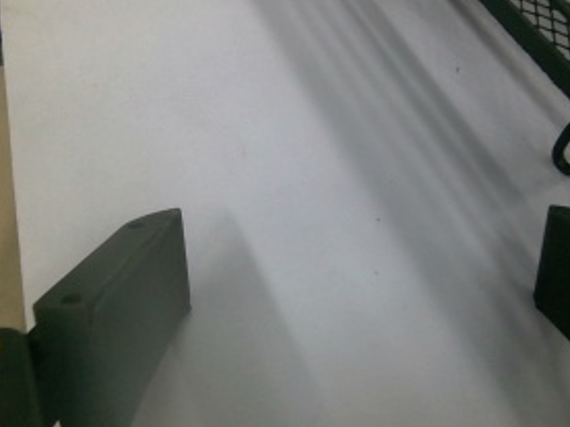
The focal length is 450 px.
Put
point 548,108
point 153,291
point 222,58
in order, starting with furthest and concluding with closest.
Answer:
point 222,58
point 548,108
point 153,291

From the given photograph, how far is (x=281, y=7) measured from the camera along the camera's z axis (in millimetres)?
150

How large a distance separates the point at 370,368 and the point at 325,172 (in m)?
0.050

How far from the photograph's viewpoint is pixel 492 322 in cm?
9.4

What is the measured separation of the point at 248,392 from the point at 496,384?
0.051m

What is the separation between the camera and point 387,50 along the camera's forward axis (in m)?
0.136

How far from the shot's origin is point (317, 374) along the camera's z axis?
0.094 m

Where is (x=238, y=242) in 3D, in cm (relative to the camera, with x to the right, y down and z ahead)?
(-1.1, 0.7, 11.0)

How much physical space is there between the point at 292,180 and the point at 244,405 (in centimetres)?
5.4

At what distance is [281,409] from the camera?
92mm

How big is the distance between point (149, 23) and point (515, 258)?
134mm

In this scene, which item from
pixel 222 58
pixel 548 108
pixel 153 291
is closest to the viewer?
pixel 153 291

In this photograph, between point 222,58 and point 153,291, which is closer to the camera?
point 153,291

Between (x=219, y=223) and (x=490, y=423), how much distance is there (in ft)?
0.242

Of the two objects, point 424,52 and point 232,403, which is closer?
point 232,403

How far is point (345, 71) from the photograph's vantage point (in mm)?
134

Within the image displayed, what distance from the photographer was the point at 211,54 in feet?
0.466

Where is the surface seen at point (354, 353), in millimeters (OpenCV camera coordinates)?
(15, 30, 95)

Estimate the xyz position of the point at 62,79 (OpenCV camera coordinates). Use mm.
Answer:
(-68, -42, 143)

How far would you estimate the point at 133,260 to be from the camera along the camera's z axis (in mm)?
71

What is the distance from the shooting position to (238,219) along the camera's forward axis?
4.46 inches

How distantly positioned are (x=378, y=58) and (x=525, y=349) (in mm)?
91
